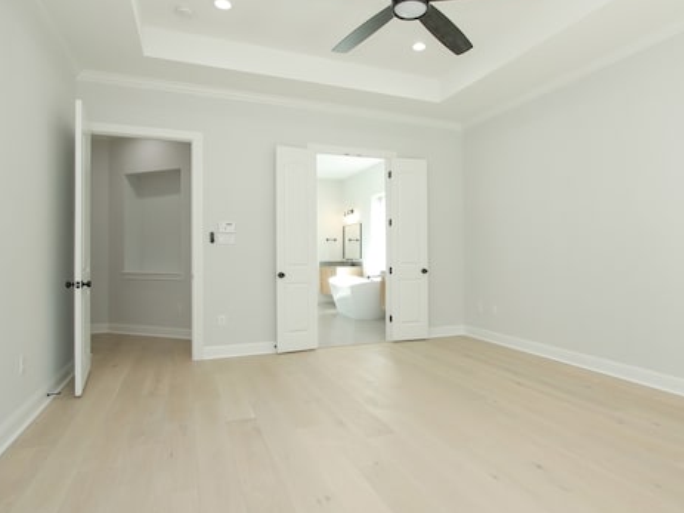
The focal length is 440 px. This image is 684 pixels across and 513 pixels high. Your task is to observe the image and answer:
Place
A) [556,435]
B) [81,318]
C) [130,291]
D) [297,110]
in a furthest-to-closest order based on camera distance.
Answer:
1. [130,291]
2. [297,110]
3. [81,318]
4. [556,435]

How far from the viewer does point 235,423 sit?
2.90 meters

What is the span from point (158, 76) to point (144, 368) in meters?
2.82

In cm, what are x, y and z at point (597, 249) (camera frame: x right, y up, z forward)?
(235, 7, 383)

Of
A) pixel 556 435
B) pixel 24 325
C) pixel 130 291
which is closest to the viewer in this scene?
pixel 556 435

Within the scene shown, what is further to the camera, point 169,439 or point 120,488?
point 169,439

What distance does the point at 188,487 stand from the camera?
2116mm

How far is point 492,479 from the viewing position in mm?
2048

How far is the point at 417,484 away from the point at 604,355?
2.63 m

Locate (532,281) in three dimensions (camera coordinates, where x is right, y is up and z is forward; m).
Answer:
(2.07, -0.27, 4.59)

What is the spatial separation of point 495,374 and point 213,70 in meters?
3.83

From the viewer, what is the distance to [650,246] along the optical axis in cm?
335

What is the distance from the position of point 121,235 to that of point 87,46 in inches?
119

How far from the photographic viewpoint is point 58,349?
3778mm

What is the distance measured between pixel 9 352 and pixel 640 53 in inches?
196

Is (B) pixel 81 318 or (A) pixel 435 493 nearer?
(A) pixel 435 493

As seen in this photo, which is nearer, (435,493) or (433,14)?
(435,493)

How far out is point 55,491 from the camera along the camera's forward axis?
2141mm

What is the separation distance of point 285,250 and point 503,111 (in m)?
3.00

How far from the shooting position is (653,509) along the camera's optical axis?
1751 millimetres

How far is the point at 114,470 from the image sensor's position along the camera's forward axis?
231cm

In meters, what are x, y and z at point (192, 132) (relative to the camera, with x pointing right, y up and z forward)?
(-1.53, 1.29, 4.66)

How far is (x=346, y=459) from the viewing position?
2331mm
